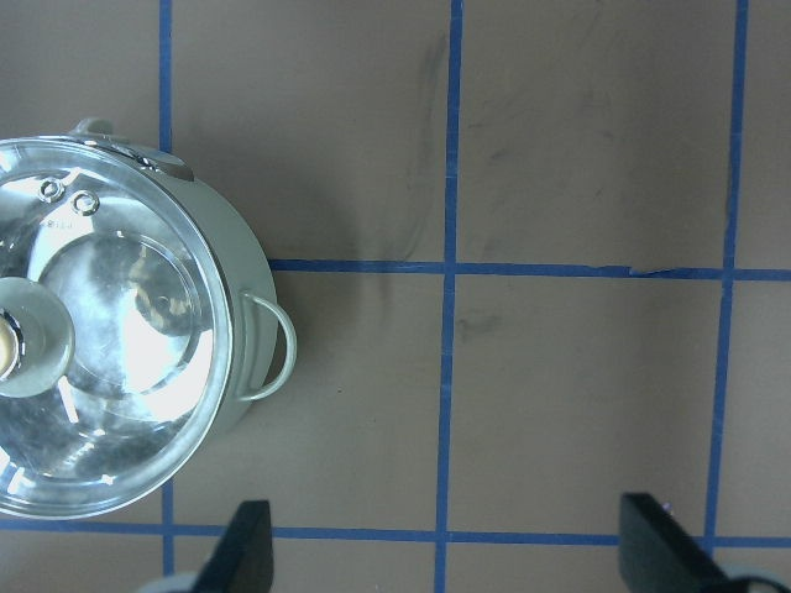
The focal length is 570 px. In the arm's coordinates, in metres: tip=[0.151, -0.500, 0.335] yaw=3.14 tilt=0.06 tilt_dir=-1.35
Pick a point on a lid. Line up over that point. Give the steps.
Lid: pixel (116, 318)
Spot straight below the gripper: (419, 352)
Offset right in the picture ~ -0.218 m
Offset up in the picture ~ 0.040 m
Picture right, in the arm's axes = (cos(yaw), sin(yaw)) = (cos(3.14), sin(3.14)) = (-1.000, 0.002)
Picture up, in the arm's axes = (-sin(yaw), cos(yaw)) = (-0.002, -1.000)
Move = offset right * picture right + offset up * picture up = -0.218 * (-1.000, 0.002) + 0.040 * (-0.002, -1.000) = (0.218, -0.040) m
New position = tip + move = (0.151, -0.500) + (0.218, -0.040) = (0.369, -0.540) m
Length of the move = sqrt(0.218**2 + (-0.040)**2) = 0.222 m
Lined up to begin with (within 0.02 m)? 0.222 >= 0.02, so no
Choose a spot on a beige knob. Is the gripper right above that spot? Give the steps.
Beige knob: pixel (9, 342)
Spot straight below the gripper: (419, 352)
Offset right in the picture ~ -0.221 m
Offset up in the picture ~ 0.034 m
Picture right, in the arm's axes = (cos(yaw), sin(yaw)) = (cos(3.14), sin(3.14)) = (-1.000, 0.002)
Picture up, in the arm's axes = (-sin(yaw), cos(yaw)) = (-0.002, -1.000)
Move = offset right * picture right + offset up * picture up = -0.221 * (-1.000, 0.002) + 0.034 * (-0.002, -1.000) = (0.221, -0.034) m
New position = tip + move = (0.151, -0.500) + (0.221, -0.034) = (0.372, -0.534) m
Length of the move = sqrt(0.221**2 + (-0.034)**2) = 0.224 m
Lined up (within 0.02 m)? 0.224 >= 0.02, so no
